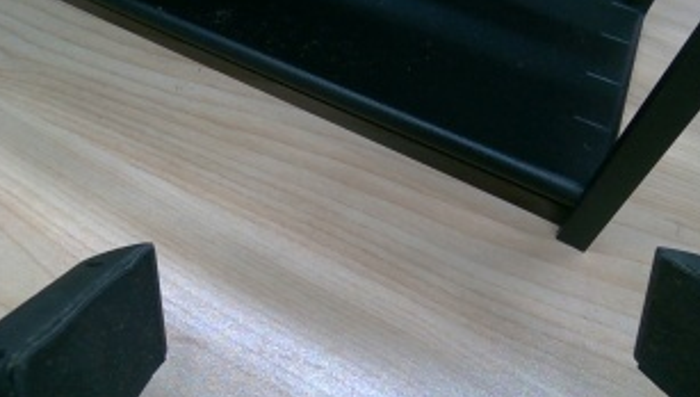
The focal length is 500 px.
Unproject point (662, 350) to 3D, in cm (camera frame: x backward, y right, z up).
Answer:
(-8.7, 5.7, -2.8)

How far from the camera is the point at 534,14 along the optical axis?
1.090ft

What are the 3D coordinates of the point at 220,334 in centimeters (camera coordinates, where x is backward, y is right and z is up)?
(-16.2, -4.3, -4.5)

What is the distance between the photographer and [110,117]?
229 mm

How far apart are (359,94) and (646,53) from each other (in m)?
0.227

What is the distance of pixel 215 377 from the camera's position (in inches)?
5.97

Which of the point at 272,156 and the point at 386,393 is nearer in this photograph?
the point at 386,393

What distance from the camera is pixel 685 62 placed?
0.155 metres

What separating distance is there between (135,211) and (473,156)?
14.6cm

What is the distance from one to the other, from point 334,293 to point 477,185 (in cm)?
9.0

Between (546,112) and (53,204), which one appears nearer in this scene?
(53,204)

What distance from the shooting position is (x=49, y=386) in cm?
6.1

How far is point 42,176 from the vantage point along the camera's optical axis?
20.0 centimetres

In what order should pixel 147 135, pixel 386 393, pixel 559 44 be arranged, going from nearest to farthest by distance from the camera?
pixel 386 393 < pixel 147 135 < pixel 559 44

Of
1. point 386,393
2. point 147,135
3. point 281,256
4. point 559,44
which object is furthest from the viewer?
point 559,44

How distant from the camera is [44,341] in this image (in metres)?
0.061

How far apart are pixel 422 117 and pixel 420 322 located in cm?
10.4

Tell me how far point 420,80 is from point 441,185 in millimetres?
64

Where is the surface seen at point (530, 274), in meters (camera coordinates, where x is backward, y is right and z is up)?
(-0.197, 0.072, -0.031)

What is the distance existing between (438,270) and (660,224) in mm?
116

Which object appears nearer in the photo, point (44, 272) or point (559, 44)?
point (44, 272)

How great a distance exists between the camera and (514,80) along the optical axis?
271mm

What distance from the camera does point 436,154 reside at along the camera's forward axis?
0.239 meters
